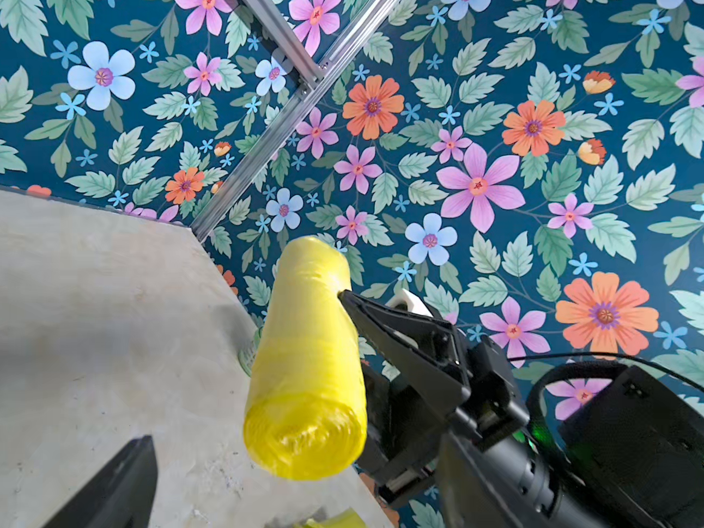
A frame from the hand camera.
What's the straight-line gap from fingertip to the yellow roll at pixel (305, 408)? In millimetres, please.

45 millimetres

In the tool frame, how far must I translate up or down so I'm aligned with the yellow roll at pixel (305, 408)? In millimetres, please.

down by 26 millimetres

